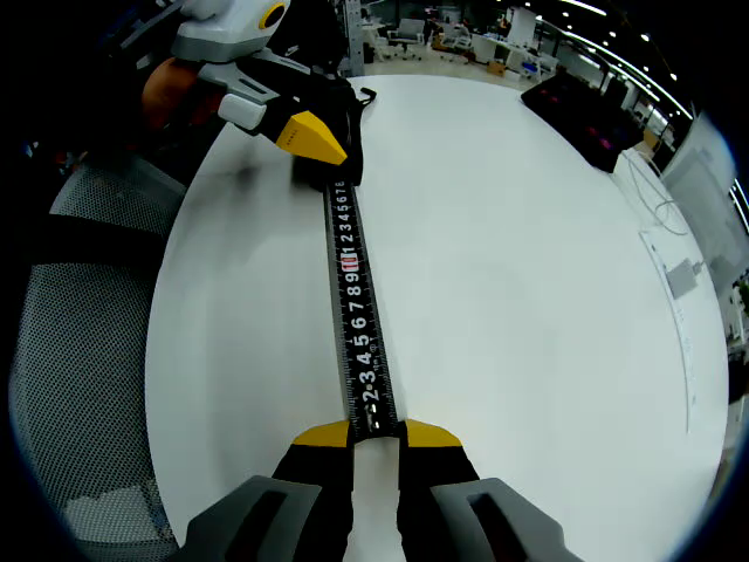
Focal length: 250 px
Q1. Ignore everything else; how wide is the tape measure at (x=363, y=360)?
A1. 2.3 cm

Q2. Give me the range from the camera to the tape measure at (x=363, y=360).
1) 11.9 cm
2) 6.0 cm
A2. 1) 11.9 cm

